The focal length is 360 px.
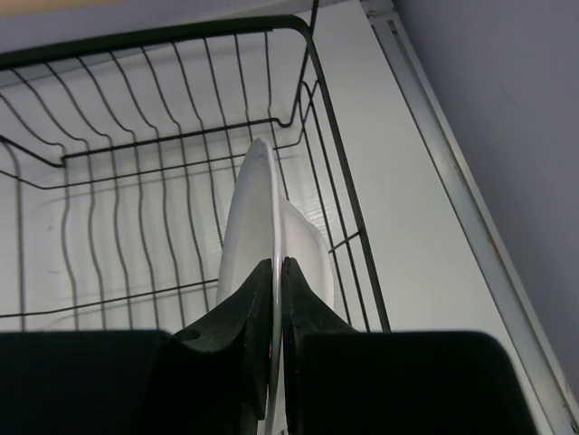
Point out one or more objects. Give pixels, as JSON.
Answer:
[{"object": "plate", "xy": [258, 236]}]

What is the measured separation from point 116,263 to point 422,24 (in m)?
0.483

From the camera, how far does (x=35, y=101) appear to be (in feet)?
1.432

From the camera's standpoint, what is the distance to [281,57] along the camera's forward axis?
466 millimetres

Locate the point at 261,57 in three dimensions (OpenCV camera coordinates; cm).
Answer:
(-3.8, -21.1, 46.4)

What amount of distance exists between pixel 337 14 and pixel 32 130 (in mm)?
419

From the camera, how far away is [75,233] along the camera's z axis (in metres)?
0.398

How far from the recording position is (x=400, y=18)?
507mm

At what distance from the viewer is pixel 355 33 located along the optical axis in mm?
483

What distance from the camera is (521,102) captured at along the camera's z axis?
0.360 m

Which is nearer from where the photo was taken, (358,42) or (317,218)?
(317,218)

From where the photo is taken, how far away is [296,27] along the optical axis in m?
0.306

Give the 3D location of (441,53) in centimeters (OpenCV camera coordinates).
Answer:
(19.1, -21.2, 45.2)

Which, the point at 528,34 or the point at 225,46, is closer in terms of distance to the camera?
the point at 528,34

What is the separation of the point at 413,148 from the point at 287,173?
16.2cm

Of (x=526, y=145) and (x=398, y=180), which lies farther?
(x=398, y=180)

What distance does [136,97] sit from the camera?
444 millimetres

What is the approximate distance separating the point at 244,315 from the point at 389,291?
34.0cm
